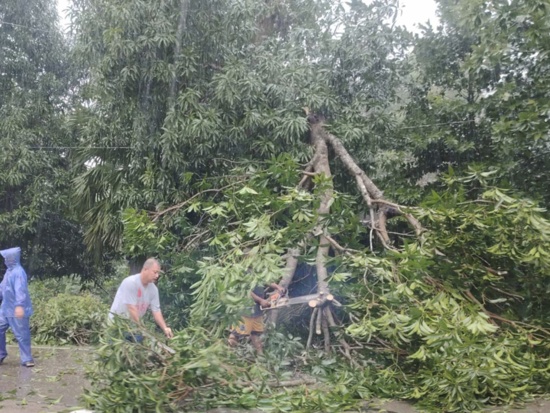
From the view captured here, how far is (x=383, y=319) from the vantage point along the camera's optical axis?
5886 mm

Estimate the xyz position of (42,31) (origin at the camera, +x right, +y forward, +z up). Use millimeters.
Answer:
(-5197, 13420, 3916)

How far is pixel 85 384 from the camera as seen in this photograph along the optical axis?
260 inches

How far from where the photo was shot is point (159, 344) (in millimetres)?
5279

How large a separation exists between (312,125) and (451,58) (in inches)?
115

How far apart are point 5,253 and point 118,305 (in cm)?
254

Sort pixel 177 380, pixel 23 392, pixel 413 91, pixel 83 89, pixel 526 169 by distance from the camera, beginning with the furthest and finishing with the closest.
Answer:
pixel 83 89
pixel 413 91
pixel 526 169
pixel 23 392
pixel 177 380

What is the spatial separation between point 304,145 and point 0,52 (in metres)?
7.80

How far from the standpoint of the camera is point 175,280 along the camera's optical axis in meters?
9.07

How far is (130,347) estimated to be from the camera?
16.7 ft

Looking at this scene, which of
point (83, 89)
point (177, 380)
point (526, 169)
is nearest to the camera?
point (177, 380)

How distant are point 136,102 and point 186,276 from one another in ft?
9.59

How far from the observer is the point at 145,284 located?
20.3 ft

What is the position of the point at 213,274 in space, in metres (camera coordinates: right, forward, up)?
(-0.62, 6.07, -0.68)

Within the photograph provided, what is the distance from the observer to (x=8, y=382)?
6.65m

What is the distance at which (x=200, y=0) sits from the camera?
30.1 ft

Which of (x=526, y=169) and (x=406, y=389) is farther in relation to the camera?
(x=526, y=169)

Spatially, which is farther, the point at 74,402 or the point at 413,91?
the point at 413,91

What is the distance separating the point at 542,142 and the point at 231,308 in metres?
5.34

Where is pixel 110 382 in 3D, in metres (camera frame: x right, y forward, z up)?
(-1.43, 5.22, -1.53)

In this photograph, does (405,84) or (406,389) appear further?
(405,84)

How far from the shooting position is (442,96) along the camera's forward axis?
1053cm

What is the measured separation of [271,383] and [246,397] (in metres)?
0.63
